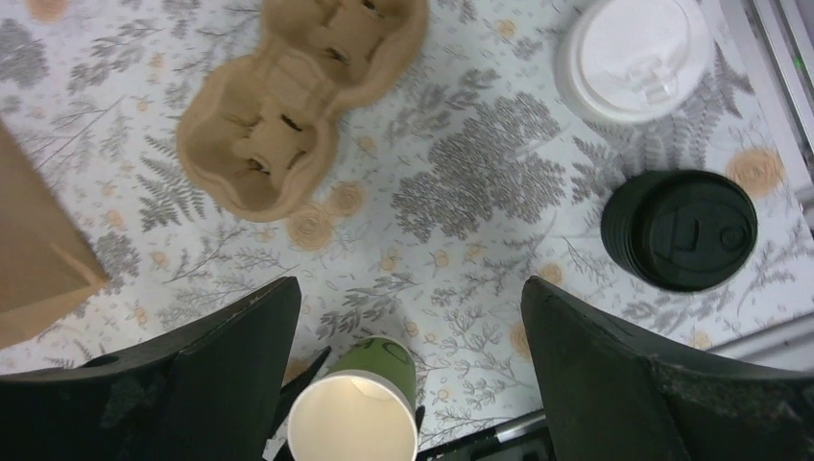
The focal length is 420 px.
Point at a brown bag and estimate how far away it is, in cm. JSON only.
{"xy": [52, 273], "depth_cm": 35.5}
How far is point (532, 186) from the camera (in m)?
0.345
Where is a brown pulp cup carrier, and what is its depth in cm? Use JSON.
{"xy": [331, 57], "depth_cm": 31.9}
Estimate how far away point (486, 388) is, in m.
0.373
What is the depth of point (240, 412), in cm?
10.0
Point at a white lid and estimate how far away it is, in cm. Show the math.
Location: (645, 43)
Endpoints: (578, 56), (710, 56)
Size in pixels = 710 - 578 = 132 px
Actual size: about 8.1 cm
Distance from the camera = focal length * actual size / size in pixels = 420 * 8.1 / 132 = 25.8 cm
